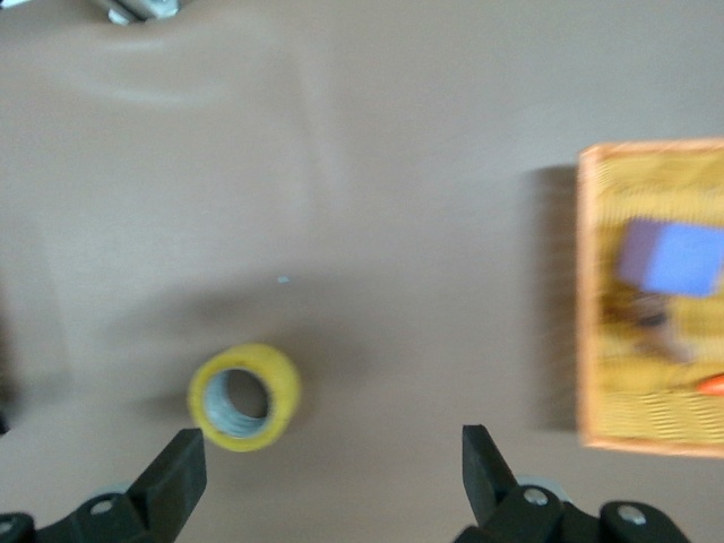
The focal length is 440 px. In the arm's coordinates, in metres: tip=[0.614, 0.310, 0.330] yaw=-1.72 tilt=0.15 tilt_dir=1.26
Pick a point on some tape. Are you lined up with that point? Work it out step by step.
Tape: pixel (240, 432)
Where the gripper would land: (395, 299)
Error right in the picture ≈ -0.172 m
Error up in the picture ≈ -0.146 m
Picture right, in the arm's axes = (cos(yaw), sin(yaw)) = (cos(-1.72), sin(-1.72)) = (-0.149, -0.989)
Picture up, in the arm's axes = (-sin(yaw), cos(yaw)) = (0.989, -0.149)
Move = error right × picture right + error up × picture up = -0.172 × (-0.149, -0.989) + (-0.146) × (0.989, -0.149) = (-0.119, 0.192) m
New position = tip + move = (0.614, 0.310) + (-0.119, 0.192) = (0.495, 0.502) m
Distance to move = √((-0.119)² + 0.192²) = 0.226 m
Lined up (within 0.02 m)? 0.226 ≥ 0.02, so no
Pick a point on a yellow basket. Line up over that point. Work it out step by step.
Yellow basket: pixel (641, 404)
Where the gripper would land: (395, 299)
Error right in the picture ≈ 0.252 m
Error up in the picture ≈ -0.105 m
Picture right, in the arm's axes = (cos(yaw), sin(yaw)) = (cos(-1.72), sin(-1.72)) = (-0.149, -0.989)
Picture up, in the arm's axes = (-sin(yaw), cos(yaw)) = (0.989, -0.149)
Move = error right × picture right + error up × picture up = 0.252 × (-0.149, -0.989) + (-0.105) × (0.989, -0.149) = (-0.141, -0.234) m
New position = tip + move = (0.614, 0.310) + (-0.141, -0.234) = (0.473, 0.076) m
Distance to move = √((-0.141)² + (-0.234)²) = 0.273 m
Already lined up (within 0.02 m)? 0.273 ≥ 0.02, so no
